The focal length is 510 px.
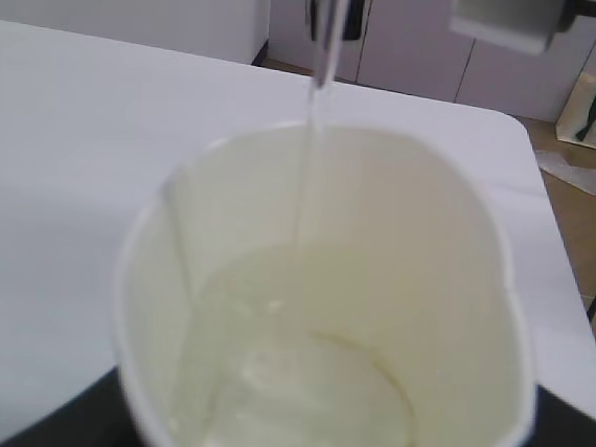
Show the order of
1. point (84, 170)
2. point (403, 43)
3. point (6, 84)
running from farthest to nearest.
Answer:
point (403, 43), point (6, 84), point (84, 170)

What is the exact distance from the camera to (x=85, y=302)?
26.9 centimetres

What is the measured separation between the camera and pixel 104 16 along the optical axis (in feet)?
2.809

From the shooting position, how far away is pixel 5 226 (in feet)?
0.998

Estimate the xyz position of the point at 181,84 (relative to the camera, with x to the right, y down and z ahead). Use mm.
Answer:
(-104, -125, 461)

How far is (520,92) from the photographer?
2023 millimetres

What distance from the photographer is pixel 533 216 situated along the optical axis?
364 mm

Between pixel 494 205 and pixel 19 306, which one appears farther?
pixel 494 205

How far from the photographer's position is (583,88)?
193.1 centimetres

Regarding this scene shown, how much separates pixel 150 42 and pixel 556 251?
93.7 cm

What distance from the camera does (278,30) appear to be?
2.056 metres

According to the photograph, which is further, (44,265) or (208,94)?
(208,94)

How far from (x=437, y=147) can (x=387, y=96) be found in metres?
0.088

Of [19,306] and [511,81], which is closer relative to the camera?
[19,306]

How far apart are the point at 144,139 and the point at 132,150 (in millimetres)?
17

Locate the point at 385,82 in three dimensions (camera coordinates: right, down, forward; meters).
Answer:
(0.352, -0.569, 2.064)

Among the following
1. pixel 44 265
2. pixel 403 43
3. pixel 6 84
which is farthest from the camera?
pixel 403 43

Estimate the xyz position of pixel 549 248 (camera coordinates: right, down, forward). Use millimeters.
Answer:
(165, 16, 338)

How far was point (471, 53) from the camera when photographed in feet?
6.399

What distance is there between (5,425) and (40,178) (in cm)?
17.4

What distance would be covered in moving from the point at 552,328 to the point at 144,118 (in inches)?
12.73

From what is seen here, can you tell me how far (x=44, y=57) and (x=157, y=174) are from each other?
0.687 feet

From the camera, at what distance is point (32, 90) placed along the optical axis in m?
0.424
